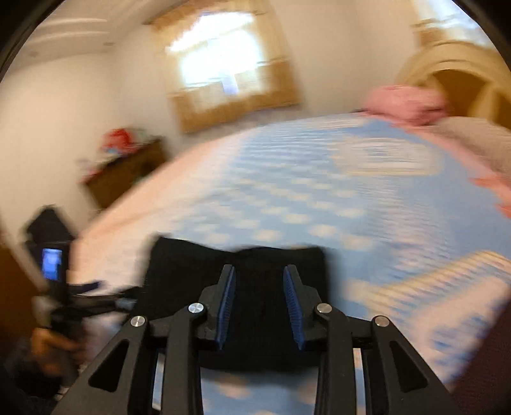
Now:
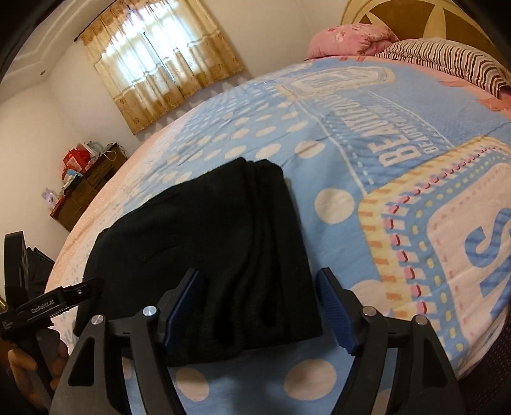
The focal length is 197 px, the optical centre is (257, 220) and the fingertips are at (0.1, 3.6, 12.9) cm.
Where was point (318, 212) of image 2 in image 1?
[344, 293]
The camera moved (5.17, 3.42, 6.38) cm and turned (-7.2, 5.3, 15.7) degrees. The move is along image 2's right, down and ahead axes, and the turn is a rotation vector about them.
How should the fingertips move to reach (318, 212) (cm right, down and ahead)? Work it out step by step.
Match in image 1: (344, 293)
Lens distortion: too large to triangulate
Depth by eye ≈ 13.5 cm
Right of the camera = (x - centre x) * depth / focal length = (318 - 257) * 13.5 / 197 = 4.2 cm
Down from the camera = (y - centre y) * depth / focal length = (212 - 220) * 13.5 / 197 = -0.5 cm
Offset = (right, down, depth) - fingertips = (4.2, -0.5, 13.5) - (0.1, 3.6, 12.9) = (4.1, -4.1, 0.6) cm
Would the fingertips close on that exact spot? no
